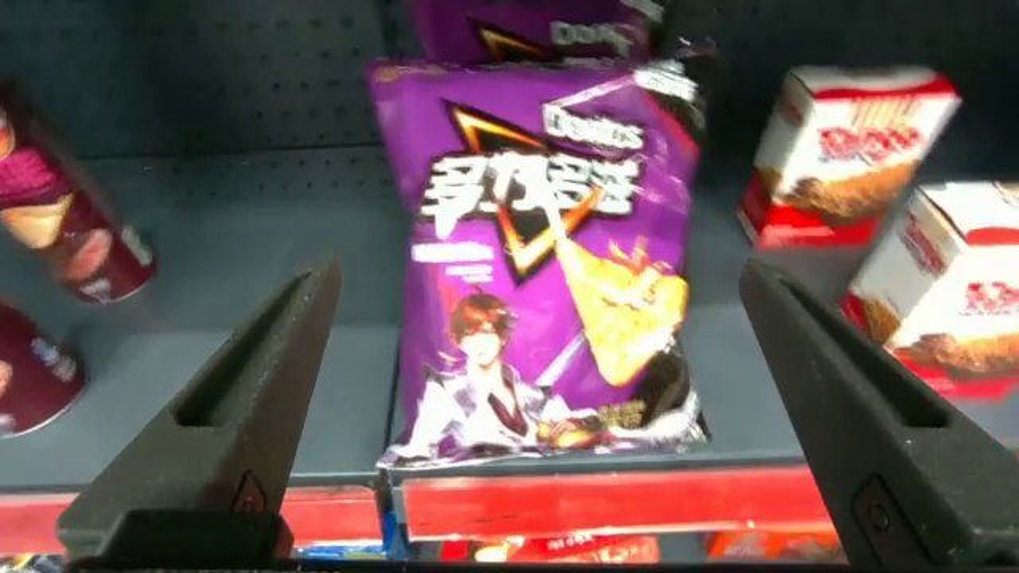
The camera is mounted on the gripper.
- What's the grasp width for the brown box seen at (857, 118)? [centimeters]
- 11.9 cm
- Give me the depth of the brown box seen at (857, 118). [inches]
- 14.5 in
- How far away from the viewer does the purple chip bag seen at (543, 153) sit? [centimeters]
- 27.5 cm
